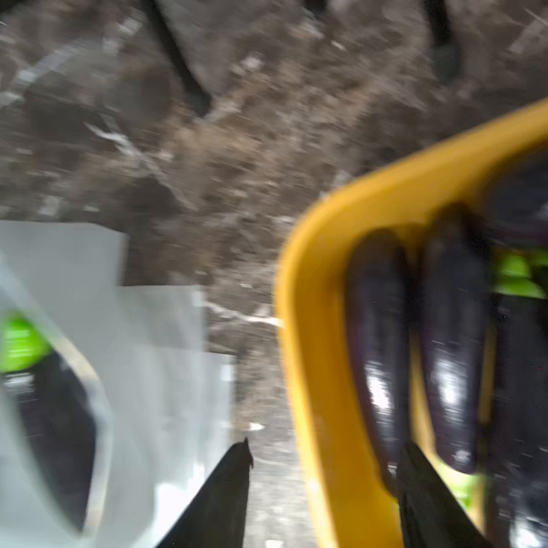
How far the fingers are from the dark glossy eggplant near (533, 492)?
0.121 meters

If the end effector wanted to touch the dark purple eggplant near (457, 272), how should it shift along each of its own axes?
Right 0.068 meters, up 0.023 meters and forward 0.077 meters

